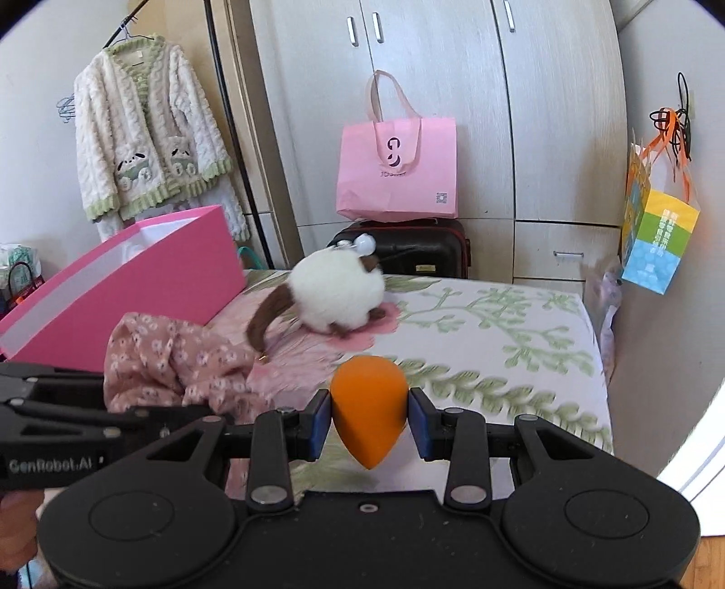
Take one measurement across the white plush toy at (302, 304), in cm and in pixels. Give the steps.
True size: about 12.1 cm
Edges: (248, 327), (381, 273)
Size in the image = sqrt((381 - 248)^2 + (327 - 273)^2) = 144 px
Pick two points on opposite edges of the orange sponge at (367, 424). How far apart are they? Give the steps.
True size: about 4.7 cm
Edges: (366, 467), (370, 356)
Size in the image = sqrt((370 - 366)^2 + (467 - 356)^2) = 111 px
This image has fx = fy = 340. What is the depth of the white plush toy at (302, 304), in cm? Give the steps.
Depth = focal length * true size / size in the image = 340 * 12.1 / 144 = 28.6 cm
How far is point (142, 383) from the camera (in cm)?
13.6
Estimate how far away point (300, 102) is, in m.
0.846
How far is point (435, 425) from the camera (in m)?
0.100
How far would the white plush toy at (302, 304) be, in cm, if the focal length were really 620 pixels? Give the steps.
Depth = focal length * true size / size in the image = 620 * 12.1 / 144 = 52.1 cm
